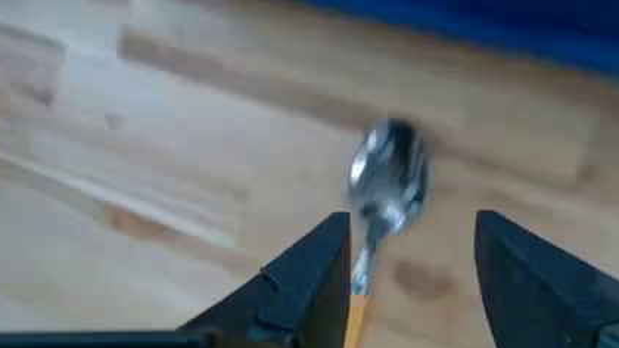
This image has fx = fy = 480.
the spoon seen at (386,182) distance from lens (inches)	10
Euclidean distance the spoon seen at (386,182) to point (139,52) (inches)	7
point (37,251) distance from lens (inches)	14
